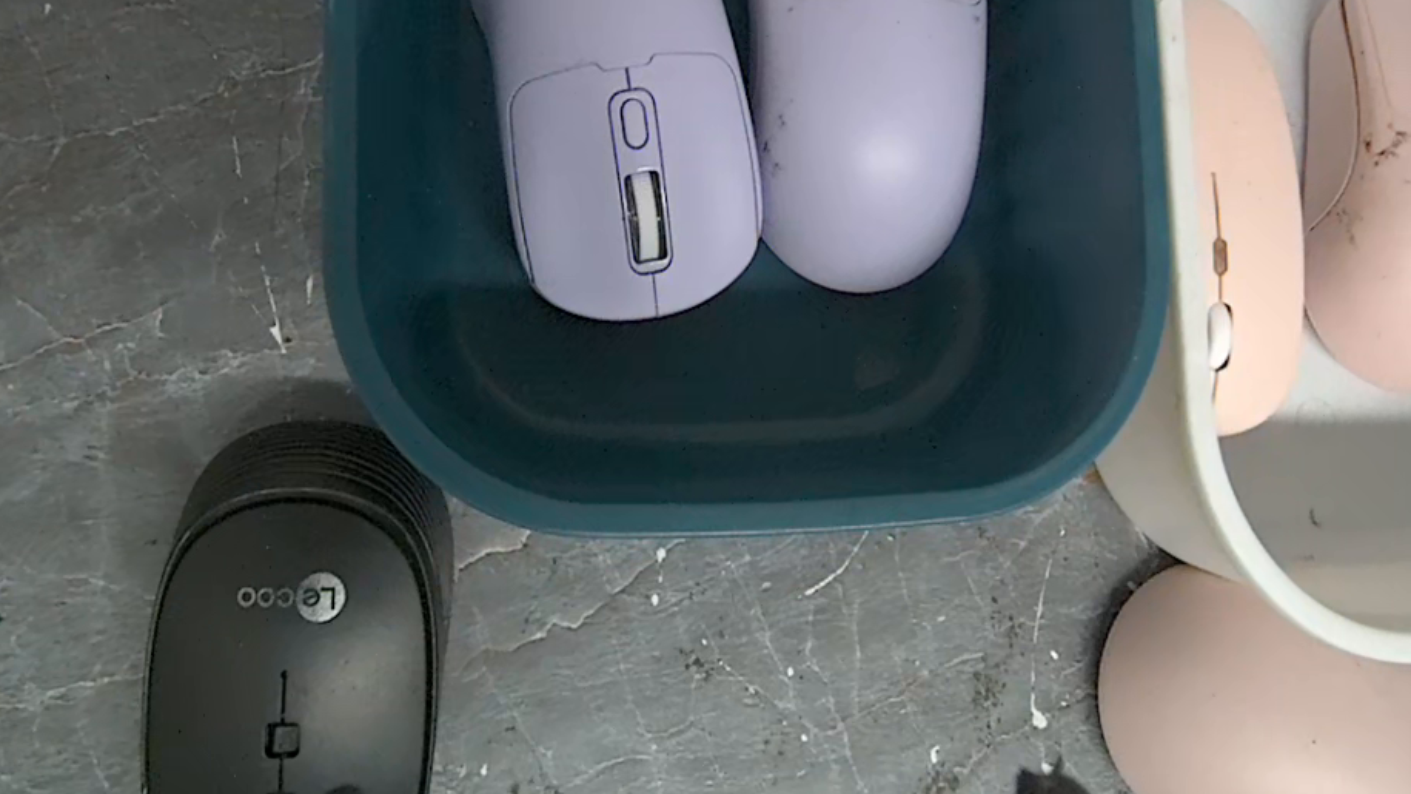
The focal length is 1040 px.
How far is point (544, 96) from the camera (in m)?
0.23
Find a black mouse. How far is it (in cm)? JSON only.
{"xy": [298, 628], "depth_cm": 20.9}
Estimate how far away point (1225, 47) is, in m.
0.26
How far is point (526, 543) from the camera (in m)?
0.25
